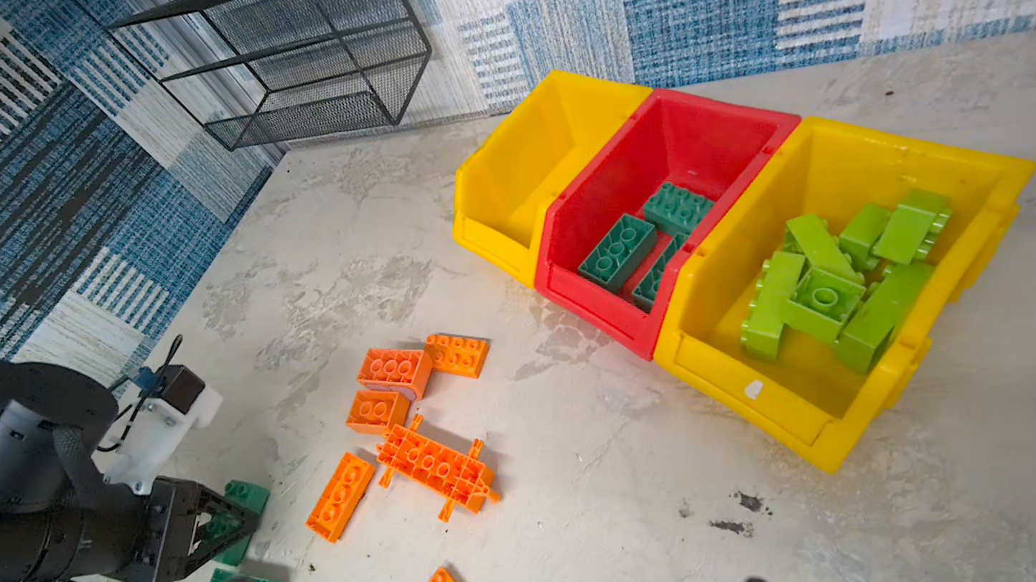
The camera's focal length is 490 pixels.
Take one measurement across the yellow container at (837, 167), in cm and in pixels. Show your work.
True span ~ 12.1 cm
Edges: (743, 195), (934, 322)
Span in the image = sqrt((934 - 743)**2 + (322 - 195)**2) = 229 px
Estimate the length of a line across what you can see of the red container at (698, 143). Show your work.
True span ~ 18.2 cm
Edges: (580, 315), (714, 100)
Span in the image = sqrt((714 - 580)**2 + (315 - 100)**2) = 253 px
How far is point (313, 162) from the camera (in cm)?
76.5
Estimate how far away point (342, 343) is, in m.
0.521
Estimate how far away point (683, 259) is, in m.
0.308
